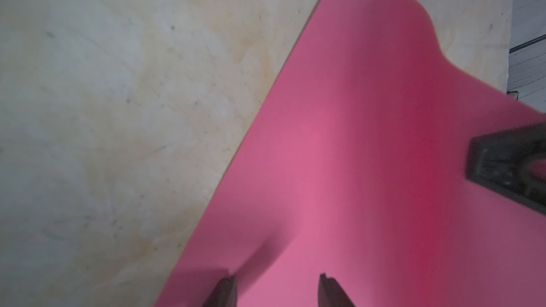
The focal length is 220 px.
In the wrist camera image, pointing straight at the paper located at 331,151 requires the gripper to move up.
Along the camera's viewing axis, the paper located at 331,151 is four inches out.
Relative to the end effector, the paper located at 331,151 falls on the right.
